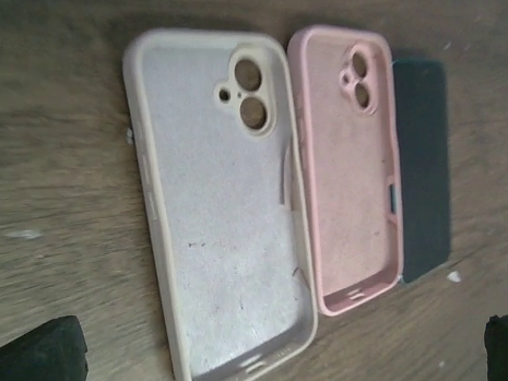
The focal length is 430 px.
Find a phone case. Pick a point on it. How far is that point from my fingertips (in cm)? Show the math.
Where the fingertips would meet: pixel (283, 343), depth ≈ 9.5 cm
Phone case: pixel (222, 178), depth ≈ 18.8 cm
Forward = object depth - fingertip depth = 18.8 - 9.5 = 9.3 cm
Right of the fingertips ≈ -2.6 cm
Down from the fingertips ≈ -3.8 cm
Straight-line distance = √(forward² + right² + down²) = √(9.3² + (-2.6)² + (-3.8)²) = 10.4 cm
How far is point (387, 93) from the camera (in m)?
0.258
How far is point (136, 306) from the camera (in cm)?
16.7
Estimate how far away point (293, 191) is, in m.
0.214
